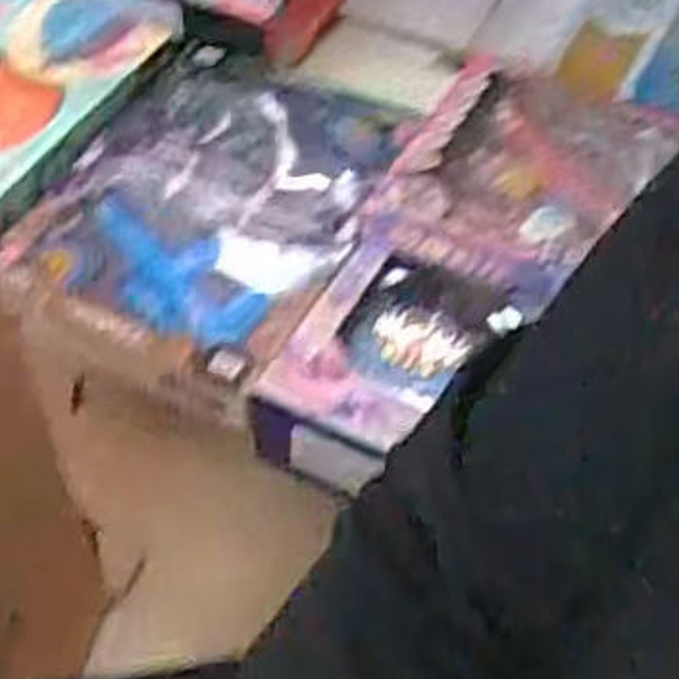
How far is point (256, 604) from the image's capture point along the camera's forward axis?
1058 mm

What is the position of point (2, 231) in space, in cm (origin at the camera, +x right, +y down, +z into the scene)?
(-30.1, -9.6, 110.1)

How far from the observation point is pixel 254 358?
40.41 inches

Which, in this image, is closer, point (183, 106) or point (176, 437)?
point (176, 437)

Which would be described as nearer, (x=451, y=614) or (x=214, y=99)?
(x=451, y=614)

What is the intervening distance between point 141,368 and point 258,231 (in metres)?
0.189

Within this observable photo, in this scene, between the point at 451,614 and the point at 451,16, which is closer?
the point at 451,614

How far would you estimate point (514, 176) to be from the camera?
1.195 m

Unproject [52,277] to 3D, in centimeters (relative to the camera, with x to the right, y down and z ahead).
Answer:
(-25.2, -5.4, 108.1)

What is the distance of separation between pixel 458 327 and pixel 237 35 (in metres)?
0.505

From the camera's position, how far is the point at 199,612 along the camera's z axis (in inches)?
41.20

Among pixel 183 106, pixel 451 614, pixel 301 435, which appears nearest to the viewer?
pixel 451 614

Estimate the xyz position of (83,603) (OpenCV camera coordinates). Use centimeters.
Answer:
(-21.2, 21.8, 101.7)

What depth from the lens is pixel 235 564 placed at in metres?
1.061

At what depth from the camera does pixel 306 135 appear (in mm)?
1260

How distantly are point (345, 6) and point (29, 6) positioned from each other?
371 millimetres

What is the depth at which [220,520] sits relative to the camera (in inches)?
41.88

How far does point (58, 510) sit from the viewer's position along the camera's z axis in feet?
3.327

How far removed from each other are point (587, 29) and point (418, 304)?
0.503m

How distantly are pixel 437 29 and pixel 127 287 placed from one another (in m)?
0.609

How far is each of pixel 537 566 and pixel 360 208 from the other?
784 millimetres

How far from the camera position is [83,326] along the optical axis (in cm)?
105.9

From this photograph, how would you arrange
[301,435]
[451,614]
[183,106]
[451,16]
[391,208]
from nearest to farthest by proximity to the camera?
[451,614], [301,435], [391,208], [183,106], [451,16]
